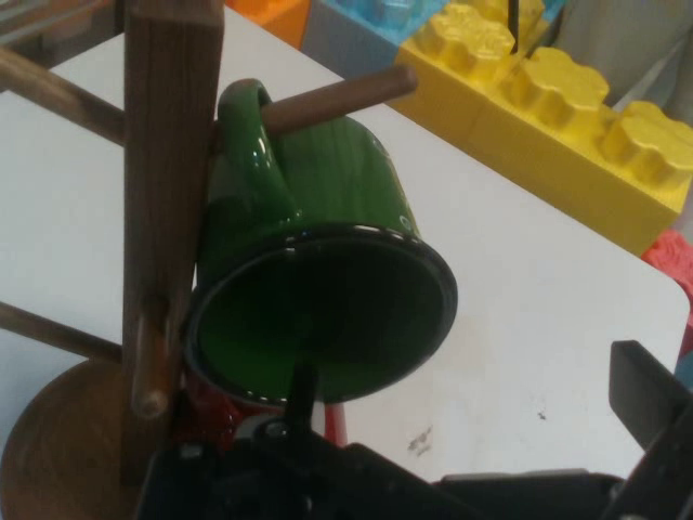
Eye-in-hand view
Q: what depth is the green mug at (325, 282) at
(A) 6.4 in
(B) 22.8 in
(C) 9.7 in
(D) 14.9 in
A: (C) 9.7 in
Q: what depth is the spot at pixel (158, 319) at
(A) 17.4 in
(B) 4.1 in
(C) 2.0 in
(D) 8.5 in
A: (D) 8.5 in
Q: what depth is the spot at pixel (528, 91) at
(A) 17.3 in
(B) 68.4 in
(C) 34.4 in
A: (C) 34.4 in
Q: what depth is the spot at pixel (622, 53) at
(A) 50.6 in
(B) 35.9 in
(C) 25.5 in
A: (B) 35.9 in
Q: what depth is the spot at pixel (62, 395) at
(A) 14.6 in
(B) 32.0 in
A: (A) 14.6 in
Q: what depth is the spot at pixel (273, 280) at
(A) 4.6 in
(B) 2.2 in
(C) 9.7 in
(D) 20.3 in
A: (C) 9.7 in
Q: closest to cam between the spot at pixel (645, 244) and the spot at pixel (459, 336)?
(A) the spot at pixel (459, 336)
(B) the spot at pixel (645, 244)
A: (A) the spot at pixel (459, 336)
